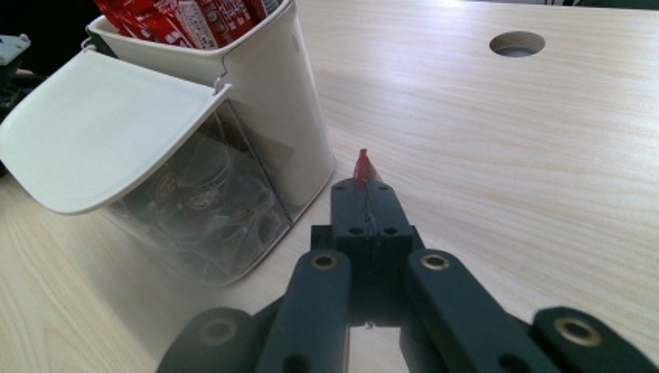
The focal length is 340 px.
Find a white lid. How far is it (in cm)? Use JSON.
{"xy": [106, 120], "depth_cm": 17.9}
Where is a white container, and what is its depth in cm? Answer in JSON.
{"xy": [170, 135], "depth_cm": 15.2}
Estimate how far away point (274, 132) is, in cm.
19.9
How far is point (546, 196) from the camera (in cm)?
22.3
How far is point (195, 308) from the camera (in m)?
0.23
